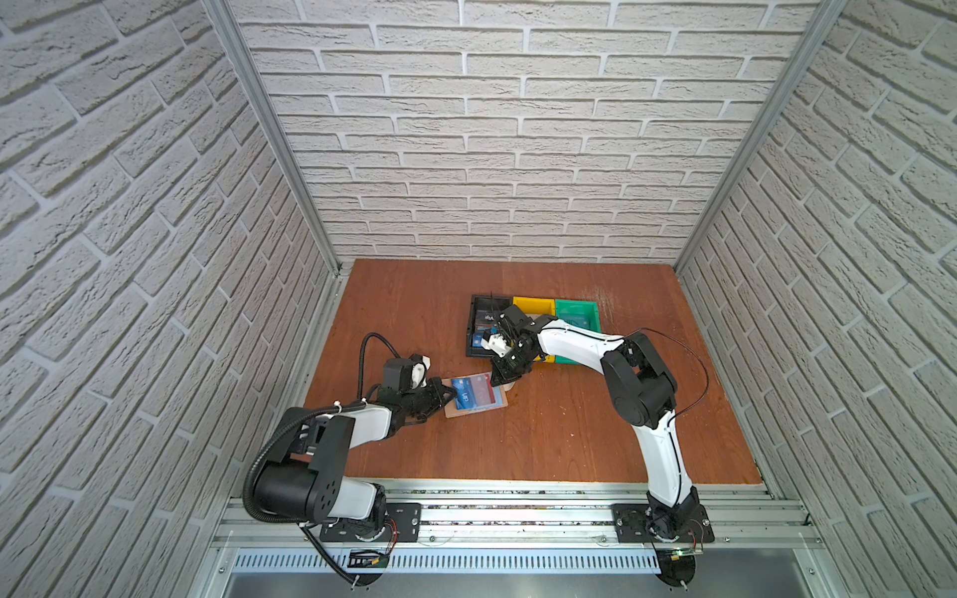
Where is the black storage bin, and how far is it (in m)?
(483, 310), 1.096 m
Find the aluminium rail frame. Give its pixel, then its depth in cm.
(622, 526), 75.0 cm
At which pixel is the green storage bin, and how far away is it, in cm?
(582, 313), 118.6 cm
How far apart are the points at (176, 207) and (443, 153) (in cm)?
59.2
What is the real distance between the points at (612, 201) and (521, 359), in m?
0.59
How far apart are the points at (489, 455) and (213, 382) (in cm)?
59.7
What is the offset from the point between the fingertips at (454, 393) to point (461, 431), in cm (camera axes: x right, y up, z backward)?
1.9, -8.5, 3.5
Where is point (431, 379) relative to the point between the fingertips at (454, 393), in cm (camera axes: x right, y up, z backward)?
-4.5, 5.4, 8.9
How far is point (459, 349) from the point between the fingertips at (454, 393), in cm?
14.8
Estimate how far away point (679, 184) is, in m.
1.06
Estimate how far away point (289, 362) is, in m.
1.00
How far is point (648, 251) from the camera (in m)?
1.25
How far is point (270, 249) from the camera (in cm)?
90.9
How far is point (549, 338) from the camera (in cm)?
71.1
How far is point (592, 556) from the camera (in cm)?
72.4
